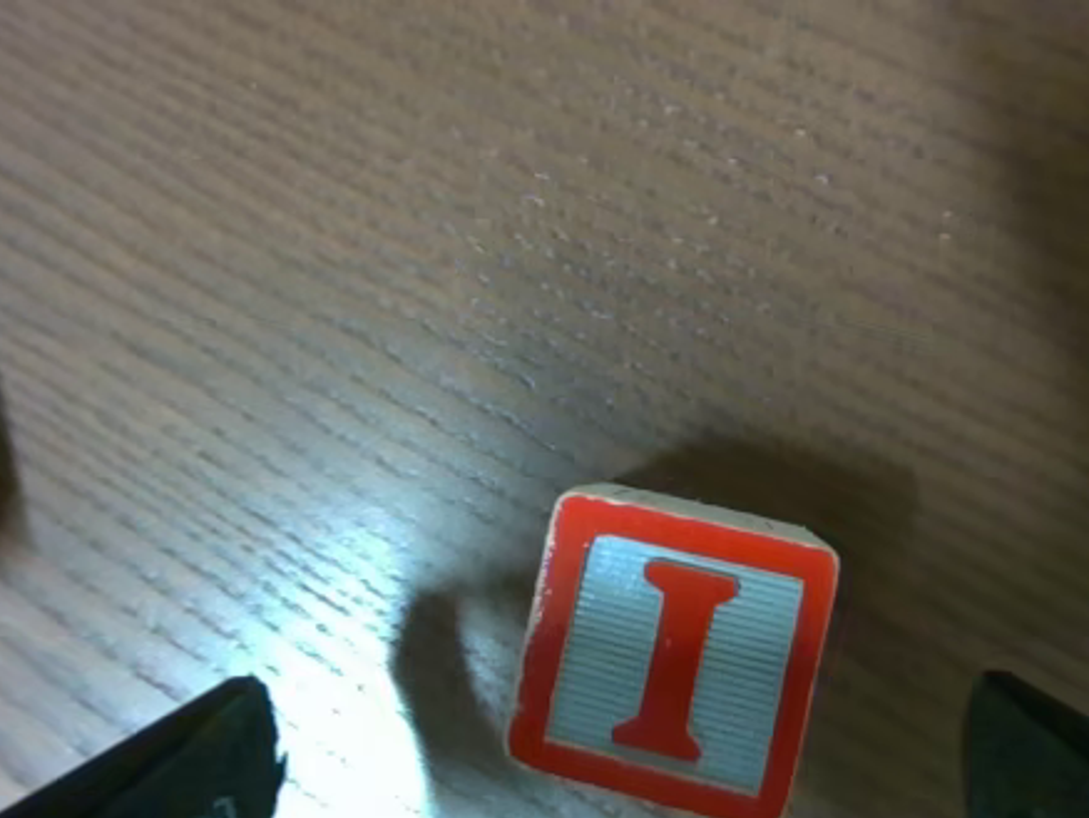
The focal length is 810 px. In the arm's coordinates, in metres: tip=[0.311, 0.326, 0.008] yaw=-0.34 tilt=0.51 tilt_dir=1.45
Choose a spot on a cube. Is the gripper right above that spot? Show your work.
Cube: pixel (682, 605)
Going straight down, the gripper lands at: (605, 740)
Offset right in the picture: about 0.010 m
Offset up in the picture: about 0.017 m
Picture right, in the arm's axes = (cos(yaw), sin(yaw)) = (cos(-0.34), sin(-0.34)) = (0.943, -0.333)
Picture up, in the arm's axes = (-sin(yaw), cos(yaw)) = (0.333, 0.943)
Move = offset right * picture right + offset up * picture up = 0.010 * (0.943, -0.333) + 0.017 * (0.333, 0.943) = (0.015, 0.013) m
New position = tip + move = (0.311, 0.326) + (0.015, 0.013) = (0.326, 0.339) m
Distance to move = sqrt(0.015^2 + 0.013^2) = 0.01985 m
Lined up (within 0.02 m)? 0.01985 < 0.02, so yes
